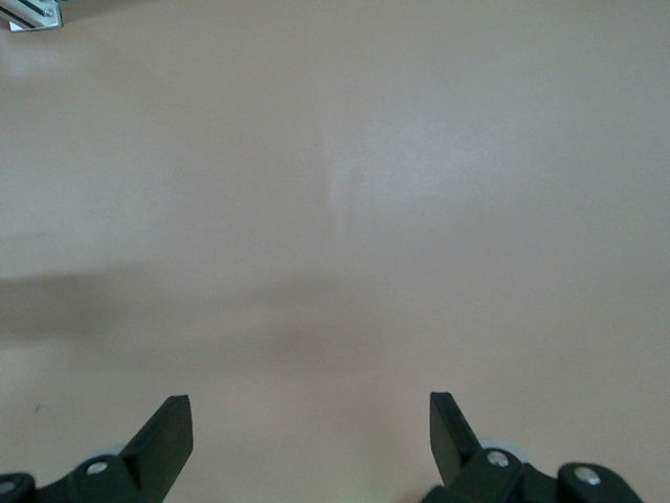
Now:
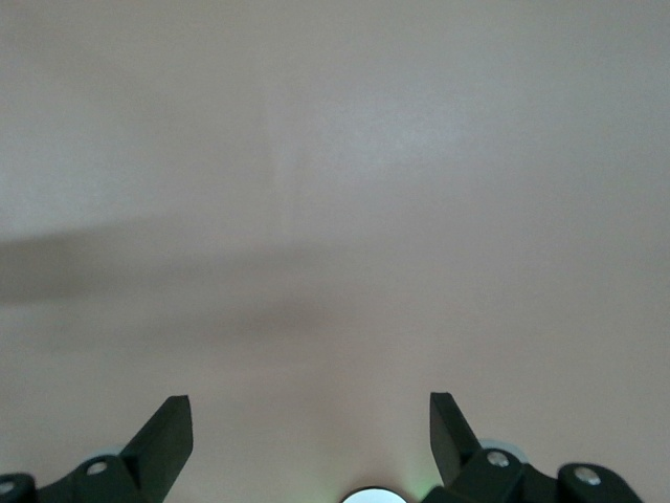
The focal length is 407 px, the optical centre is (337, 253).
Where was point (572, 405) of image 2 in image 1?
[625, 423]
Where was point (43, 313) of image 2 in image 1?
[106, 323]
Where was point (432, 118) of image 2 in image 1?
[480, 138]
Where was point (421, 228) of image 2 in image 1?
[469, 243]
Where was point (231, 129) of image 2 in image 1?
[289, 149]
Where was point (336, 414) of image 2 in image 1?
[384, 428]
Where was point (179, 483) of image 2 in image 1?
[227, 495]
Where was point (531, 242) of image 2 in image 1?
[578, 257]
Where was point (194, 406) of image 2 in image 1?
[244, 417]
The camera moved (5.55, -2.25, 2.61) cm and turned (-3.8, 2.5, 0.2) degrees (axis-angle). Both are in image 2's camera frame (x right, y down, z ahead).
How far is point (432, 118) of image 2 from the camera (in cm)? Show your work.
Match in image 1: (480, 138)
Lens distortion: small
With the camera's turn undone = (480, 138) rotated by (3.8, -2.5, -0.2) degrees = (463, 110)
Shift in x = 463 - 432 = 31 px
Pixels from centre = 463 - 337 = 126 px
Depth = (focal length * move right - pixels from centre * move ahead) / shift = (407 * 5.55 - 126 * 2.61) / 31 = (2258.85 - 328.86) / 31 = 1929.99 / 31 = 62.3 cm
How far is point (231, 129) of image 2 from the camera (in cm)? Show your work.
Match in image 1: (289, 149)
Lens distortion: small
With the camera's turn undone = (289, 149) rotated by (3.8, -2.5, -0.2) degrees = (269, 119)
Shift in x = 269 - 231 = 38 px
Pixels from centre = 269 - 337 = -68 px
Depth = (focal length * move right - pixels from centre * move ahead) / shift = (407 * 5.55 - (-68) * 2.61) / 38 = (2258.85 - (-177.48)) / 38 = 2436.33 / 38 = 64.1 cm
